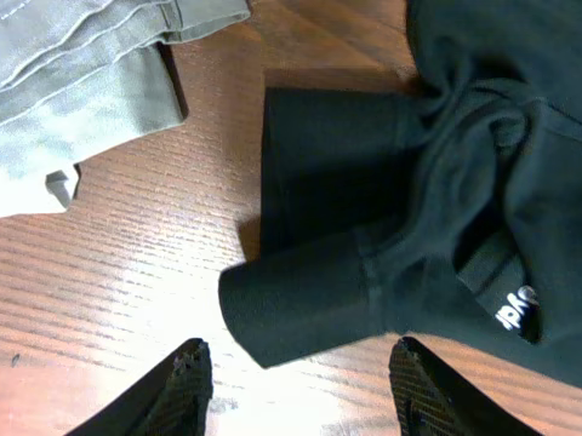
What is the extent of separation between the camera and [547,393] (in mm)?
242

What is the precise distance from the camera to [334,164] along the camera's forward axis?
0.638 feet

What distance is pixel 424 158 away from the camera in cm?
18.4

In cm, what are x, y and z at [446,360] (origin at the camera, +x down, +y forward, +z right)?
(8.5, 23.1, 9.3)

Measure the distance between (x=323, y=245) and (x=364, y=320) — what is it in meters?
0.039

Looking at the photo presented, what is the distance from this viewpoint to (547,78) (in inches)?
7.74

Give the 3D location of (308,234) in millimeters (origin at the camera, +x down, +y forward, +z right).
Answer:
(8, 201, 9)

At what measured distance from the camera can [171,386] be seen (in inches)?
2.79

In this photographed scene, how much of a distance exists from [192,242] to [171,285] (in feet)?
0.081

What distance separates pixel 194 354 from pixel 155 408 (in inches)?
0.86

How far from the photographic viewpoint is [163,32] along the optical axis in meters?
0.156

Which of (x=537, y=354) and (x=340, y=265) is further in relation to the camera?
(x=537, y=354)

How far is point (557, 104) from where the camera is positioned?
0.195m

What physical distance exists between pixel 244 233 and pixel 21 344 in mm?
125

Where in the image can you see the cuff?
[312,308]

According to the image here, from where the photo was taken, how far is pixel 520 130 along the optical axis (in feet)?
0.596

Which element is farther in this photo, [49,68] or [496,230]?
[496,230]

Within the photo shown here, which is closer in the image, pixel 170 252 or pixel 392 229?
pixel 392 229
